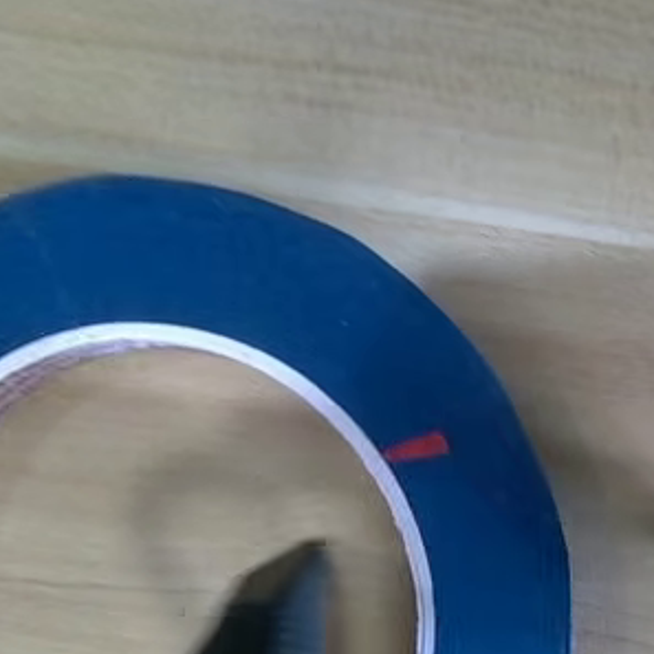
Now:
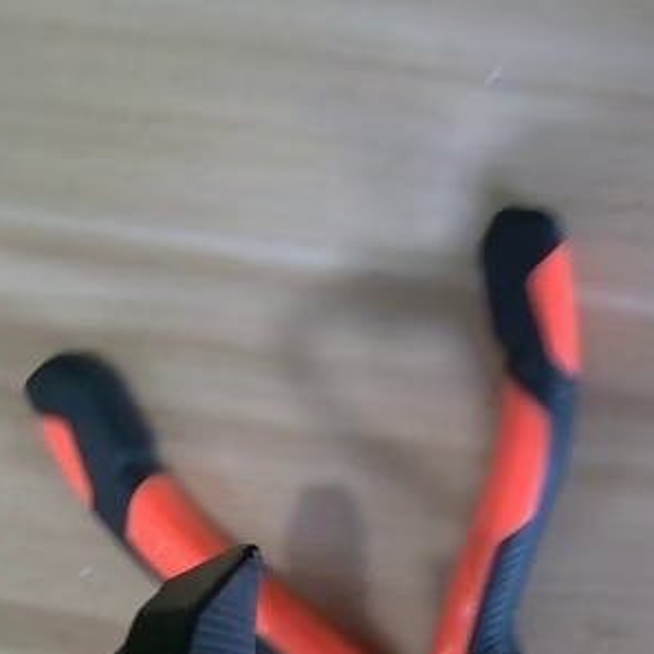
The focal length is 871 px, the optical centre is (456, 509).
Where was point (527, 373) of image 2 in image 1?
moved
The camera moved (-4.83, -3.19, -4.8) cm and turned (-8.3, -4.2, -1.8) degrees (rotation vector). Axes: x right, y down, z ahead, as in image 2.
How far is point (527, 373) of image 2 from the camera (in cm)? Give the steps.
Same point in image 1: it moved, so can't triangulate
Depth ≈ 16.1 cm
